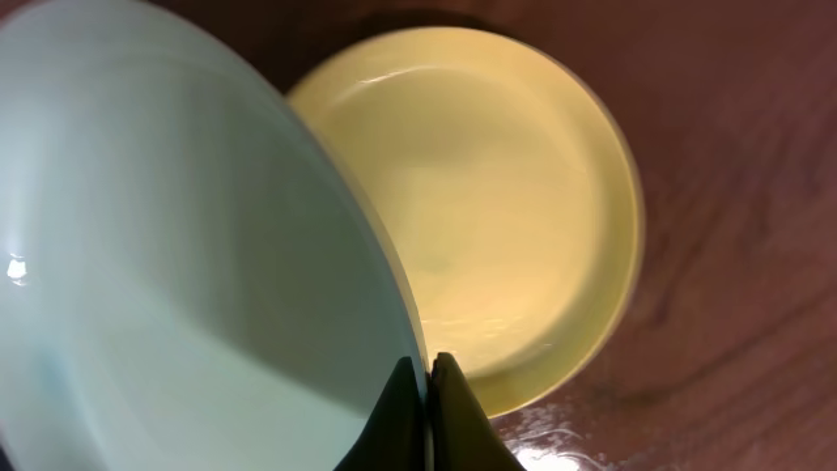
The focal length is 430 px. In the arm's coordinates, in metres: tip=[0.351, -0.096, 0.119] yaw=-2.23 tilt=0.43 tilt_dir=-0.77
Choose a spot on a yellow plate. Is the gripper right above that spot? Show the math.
Yellow plate: at (472, 139)
Spot straight below the gripper: (402, 301)
Gap right in the picture ~ 0.036 m
Gap up in the picture ~ 0.085 m
Picture right, in the arm's axes = (cos(yaw), sin(yaw)) = (cos(-2.23), sin(-2.23)) = (-0.612, -0.790)
Picture up, in the arm's axes = (-sin(yaw), cos(yaw)) = (0.790, -0.612)
Move = gap right * picture right + gap up * picture up = 0.036 * (-0.612, -0.790) + 0.085 * (0.790, -0.612) = (0.045, -0.080) m
New position = tip + move = (0.351, -0.096) + (0.045, -0.080) = (0.396, -0.176) m
Length of the move = sqrt(0.045**2 + (-0.080)**2) = 0.092 m
Lined up (within 0.02 m)? 0.092 >= 0.02, so no
